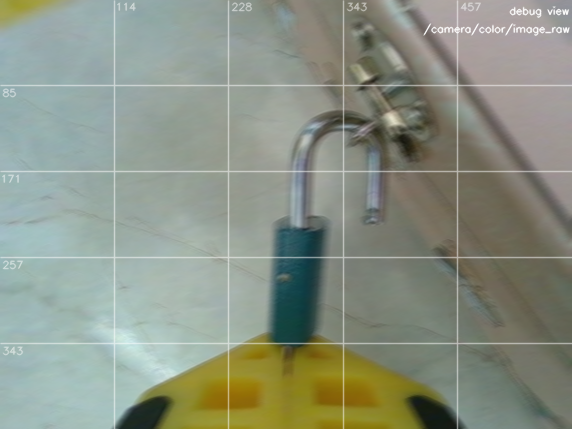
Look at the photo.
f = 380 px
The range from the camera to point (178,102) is 0.15 m.
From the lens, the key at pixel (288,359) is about 0.08 m away.
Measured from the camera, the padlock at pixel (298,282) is 0.08 m away.
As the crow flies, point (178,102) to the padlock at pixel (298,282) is 0.10 m.
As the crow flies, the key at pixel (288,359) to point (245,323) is 0.06 m.
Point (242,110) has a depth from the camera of 0.14 m.
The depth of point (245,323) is 0.13 m.
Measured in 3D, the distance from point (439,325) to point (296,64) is 0.10 m.
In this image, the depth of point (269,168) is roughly 0.14 m.
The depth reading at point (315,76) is 0.13 m.
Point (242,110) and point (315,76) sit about 0.03 m from each other.
